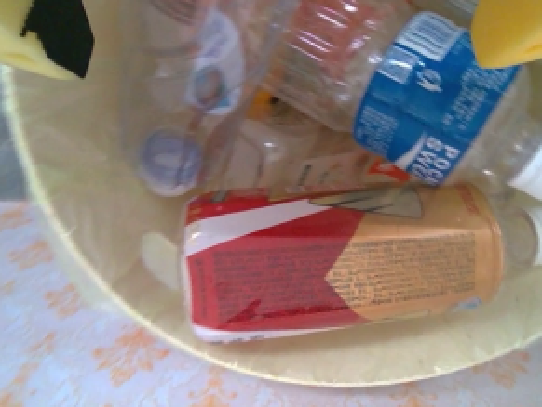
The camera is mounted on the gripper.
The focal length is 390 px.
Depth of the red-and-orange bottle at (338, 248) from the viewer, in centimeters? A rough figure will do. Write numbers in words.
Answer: Sixteen centimetres
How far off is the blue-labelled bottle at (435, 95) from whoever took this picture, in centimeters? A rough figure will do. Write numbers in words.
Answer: Fourteen centimetres
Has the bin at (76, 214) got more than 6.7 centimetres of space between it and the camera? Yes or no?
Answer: Yes
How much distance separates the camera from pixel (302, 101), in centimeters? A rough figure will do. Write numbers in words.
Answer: Nineteen centimetres
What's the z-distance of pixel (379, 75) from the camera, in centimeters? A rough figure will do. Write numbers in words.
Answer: Fifteen centimetres
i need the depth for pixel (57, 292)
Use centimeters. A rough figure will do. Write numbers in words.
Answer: Thirty-seven centimetres
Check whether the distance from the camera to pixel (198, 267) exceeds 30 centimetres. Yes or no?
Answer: No
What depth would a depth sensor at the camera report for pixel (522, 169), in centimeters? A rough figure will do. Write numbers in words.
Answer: Fifteen centimetres
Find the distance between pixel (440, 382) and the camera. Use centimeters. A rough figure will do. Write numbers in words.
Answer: Twenty-eight centimetres
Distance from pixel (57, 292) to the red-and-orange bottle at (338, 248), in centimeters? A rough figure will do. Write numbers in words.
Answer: Thirty-two centimetres
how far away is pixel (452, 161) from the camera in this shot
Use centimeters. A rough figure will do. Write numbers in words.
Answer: Fifteen centimetres
